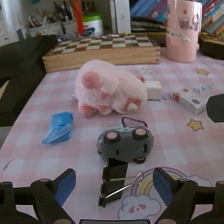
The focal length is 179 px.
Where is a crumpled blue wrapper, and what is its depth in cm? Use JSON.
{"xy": [59, 127], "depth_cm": 22.5}
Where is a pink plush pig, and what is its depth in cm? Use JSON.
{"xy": [110, 91], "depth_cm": 22.9}
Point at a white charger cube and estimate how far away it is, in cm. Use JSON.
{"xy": [153, 87], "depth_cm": 27.6}
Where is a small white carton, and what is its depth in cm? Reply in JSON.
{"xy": [189, 102], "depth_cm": 25.9}
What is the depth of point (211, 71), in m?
0.37
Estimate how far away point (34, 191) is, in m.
0.08
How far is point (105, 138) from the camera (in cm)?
17.8
